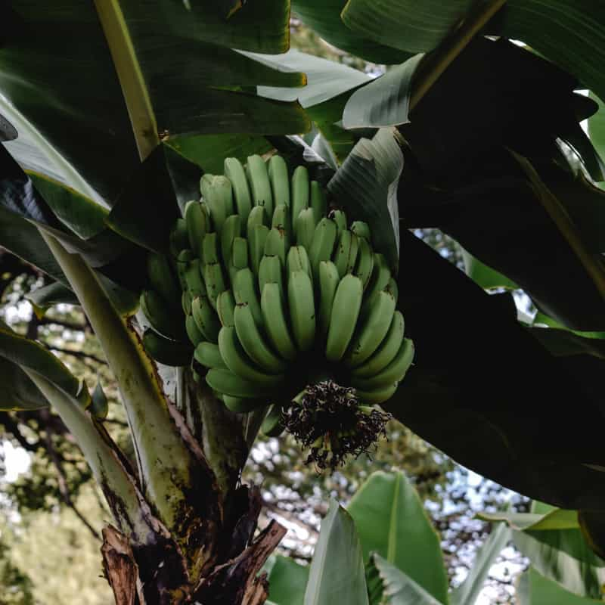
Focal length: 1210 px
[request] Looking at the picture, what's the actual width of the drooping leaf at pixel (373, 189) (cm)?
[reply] It measures about 11.6cm.
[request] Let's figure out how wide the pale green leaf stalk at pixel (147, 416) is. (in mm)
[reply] Around 73mm across.
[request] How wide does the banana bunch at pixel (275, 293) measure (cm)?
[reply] Best guess: 46.5cm.
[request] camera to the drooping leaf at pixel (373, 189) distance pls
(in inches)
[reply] Estimated at 83.6in.
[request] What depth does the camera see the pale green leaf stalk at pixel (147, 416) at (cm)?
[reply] It's roughly 222.7cm from the lens.
